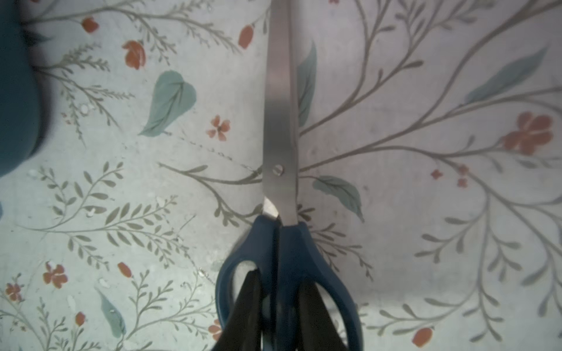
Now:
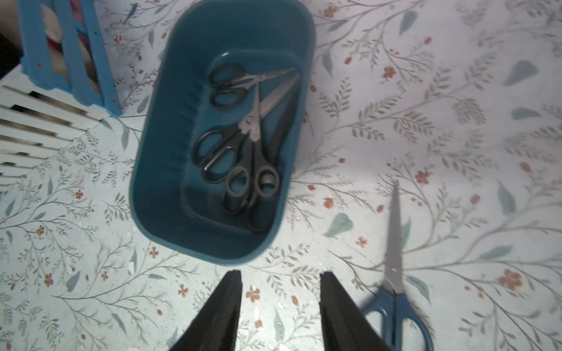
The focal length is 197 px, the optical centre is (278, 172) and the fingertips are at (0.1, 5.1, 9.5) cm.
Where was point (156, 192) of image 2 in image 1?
out of view
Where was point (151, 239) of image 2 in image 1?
out of view
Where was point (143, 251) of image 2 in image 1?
out of view
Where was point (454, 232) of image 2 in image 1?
[413, 53]
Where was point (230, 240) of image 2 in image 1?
out of view
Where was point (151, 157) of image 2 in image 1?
out of view
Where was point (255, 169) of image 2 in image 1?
out of view
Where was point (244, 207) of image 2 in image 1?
out of view
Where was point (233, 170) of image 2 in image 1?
out of view
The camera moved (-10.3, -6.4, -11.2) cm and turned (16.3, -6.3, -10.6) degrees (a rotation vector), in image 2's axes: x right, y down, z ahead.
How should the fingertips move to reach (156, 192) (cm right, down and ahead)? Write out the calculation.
In image 1: out of view, so can't triangulate
Depth ≈ 22.8 cm
Right of the camera ≈ -14.1 cm
Down from the camera ≈ 2.1 cm
From the fingertips = (right, down, depth) − fingertips = (-14.1, 2.1, 22.8) − (0.1, 5.1, 9.5) = (-14.2, -3.0, 13.3) cm
Between the fingers? no
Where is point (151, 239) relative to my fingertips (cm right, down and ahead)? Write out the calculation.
In image 1: out of view, so can't triangulate
Depth ≈ 18.9 cm
Right of the camera ≈ -12.2 cm
Down from the camera ≈ 6.0 cm
From the fingertips = (right, down, depth) − fingertips = (-12.2, 6.0, 18.9) − (0.1, 5.1, 9.5) = (-12.3, 0.9, 9.4) cm
Between the fingers? no
